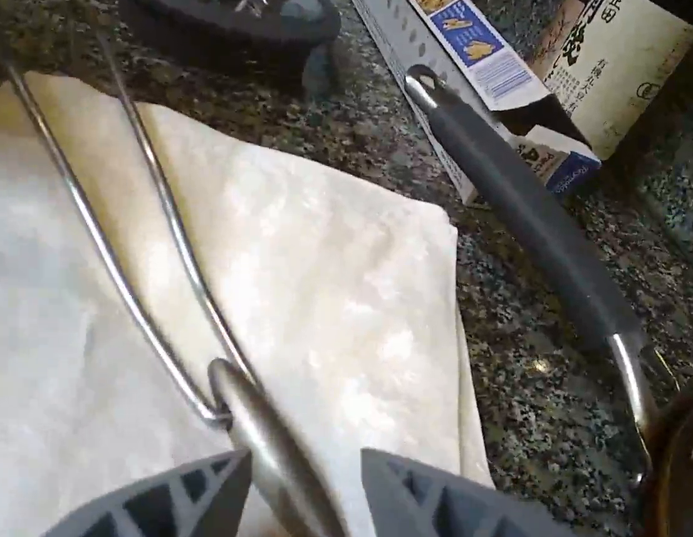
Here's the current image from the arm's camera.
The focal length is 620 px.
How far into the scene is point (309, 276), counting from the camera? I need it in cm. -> 18.1 cm.
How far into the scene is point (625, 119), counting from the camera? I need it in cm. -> 38.2 cm.
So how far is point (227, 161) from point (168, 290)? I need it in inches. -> 2.5 in.
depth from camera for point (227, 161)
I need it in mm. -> 206 mm.
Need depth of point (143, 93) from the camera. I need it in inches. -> 12.1 in.
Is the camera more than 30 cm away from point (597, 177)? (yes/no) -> Yes.
